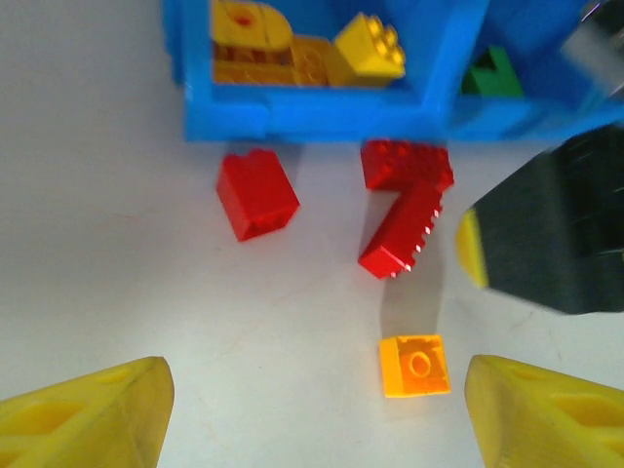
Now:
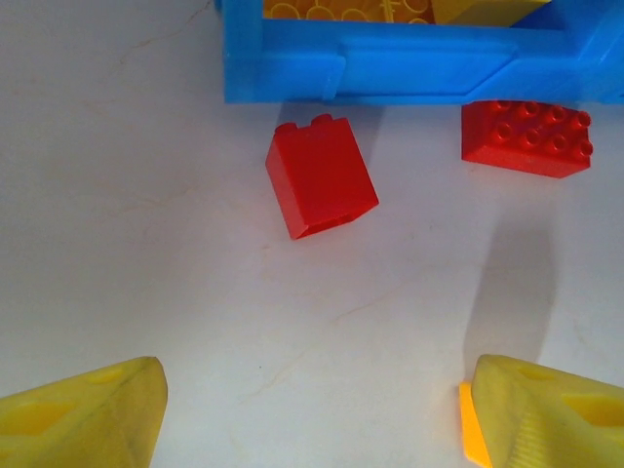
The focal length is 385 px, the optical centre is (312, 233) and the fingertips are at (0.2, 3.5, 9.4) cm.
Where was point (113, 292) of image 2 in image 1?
[97, 287]
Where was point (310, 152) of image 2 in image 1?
[248, 172]
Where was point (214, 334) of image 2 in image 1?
[179, 317]
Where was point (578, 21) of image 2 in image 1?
[420, 86]
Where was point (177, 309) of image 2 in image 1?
[150, 299]
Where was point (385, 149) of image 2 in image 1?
[307, 176]
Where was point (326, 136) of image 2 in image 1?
[259, 162]
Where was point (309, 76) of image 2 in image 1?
[244, 119]
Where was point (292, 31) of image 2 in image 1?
[232, 92]
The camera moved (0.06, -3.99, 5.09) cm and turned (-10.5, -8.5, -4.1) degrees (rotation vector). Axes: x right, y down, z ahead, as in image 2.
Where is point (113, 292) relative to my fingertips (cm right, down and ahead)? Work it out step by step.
Match in image 1: (97, 287)
Lens distortion: small
Corrected for the turn = (97, 287) rotated by (10.5, 8.5, 4.1) degrees = (167, 202)
Parallax in y = 202 - 292 = -90 px
Pixels from centre = 202 - 233 = -31 px
Depth = (focal length · move down - pixels from centre · move ahead) / parallax = (385 · (-3.99) - (-31) · 5.09) / (-90) = (-1536.15 - (-157.79)) / (-90) = -1378.36 / (-90) = 15.3 cm
Right of the camera = (x - centre x) · depth / focal length = (113 - 312) · 15.3 / 385 = -7.9 cm
Down from the camera = (y - centre y) · depth / focal length = (292 - 233) · 15.3 / 385 = 2.3 cm
Offset = (right, down, depth) - fingertips = (-7.9, 2.3, 15.3) - (0.2, 3.5, 9.4) = (-8.1, -1.2, 5.9) cm
If I closed now, would that point be between the fingertips? no
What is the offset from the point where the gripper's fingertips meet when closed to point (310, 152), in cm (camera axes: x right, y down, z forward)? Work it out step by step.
Match in image 1: (248, 172)
Lens distortion: small
Corrected for the turn = (248, 172) rotated by (10.5, 8.5, 4.1) degrees = (311, 95)
Parallax in y = 95 - 152 = -57 px
Pixels from centre = 95 - 233 = -138 px
Depth = (focal length · move down - pixels from centre · move ahead) / parallax = (385 · (-3.99) - (-138) · 5.09) / (-57) = (-1536.15 - (-702.42)) / (-57) = -833.73 / (-57) = 14.6 cm
Right of the camera = (x - centre x) · depth / focal length = (310 - 312) · 14.6 / 385 = -0.1 cm
Down from the camera = (y - centre y) · depth / focal length = (152 - 233) · 14.6 / 385 = -3.1 cm
Offset = (right, down, depth) - fingertips = (-0.1, -3.1, 14.6) - (0.2, 3.5, 9.4) = (-0.3, -6.6, 5.2) cm
If I closed now, would that point be between the fingertips? no
